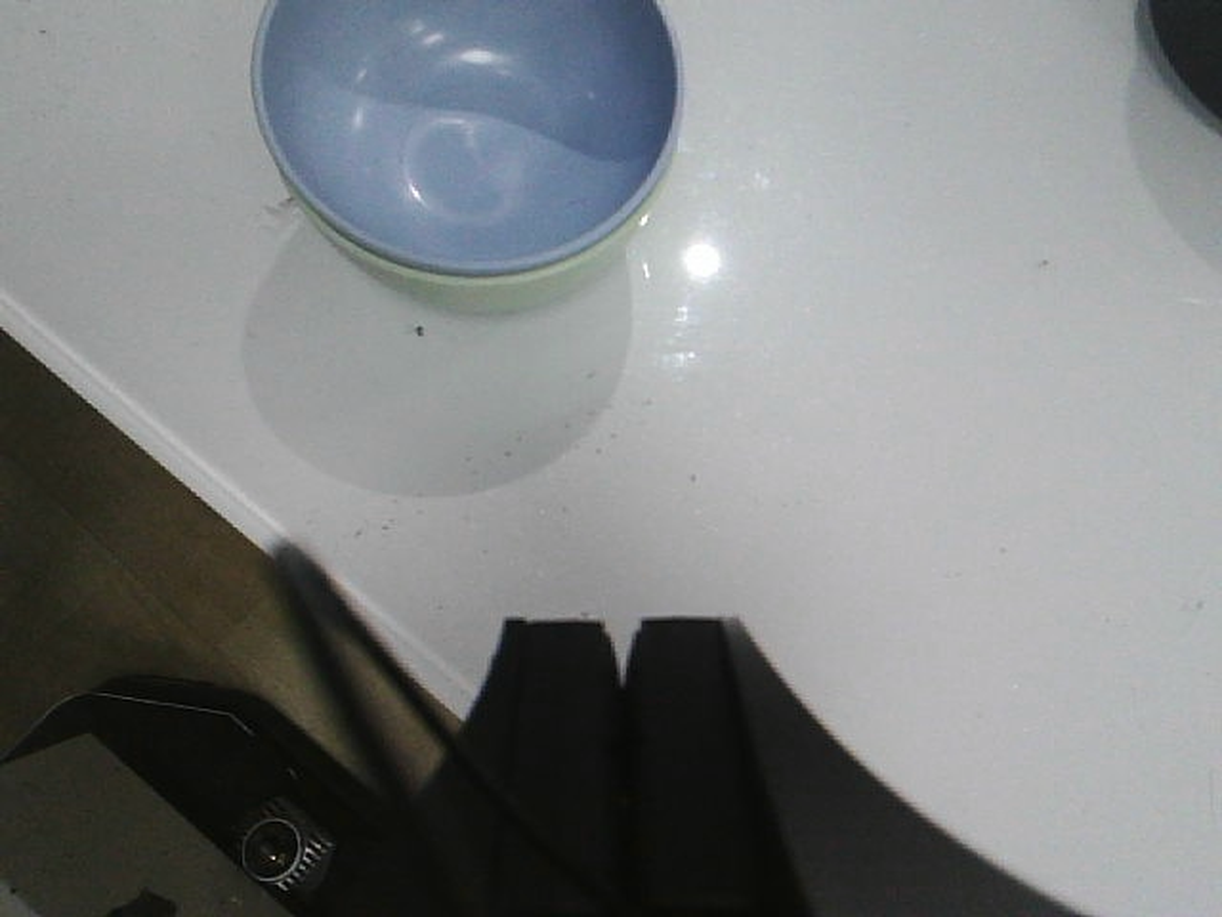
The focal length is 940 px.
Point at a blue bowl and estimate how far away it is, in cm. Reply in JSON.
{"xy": [468, 138], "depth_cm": 35.8}
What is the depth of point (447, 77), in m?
0.355
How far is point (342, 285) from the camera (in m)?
0.352
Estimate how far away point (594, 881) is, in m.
0.074
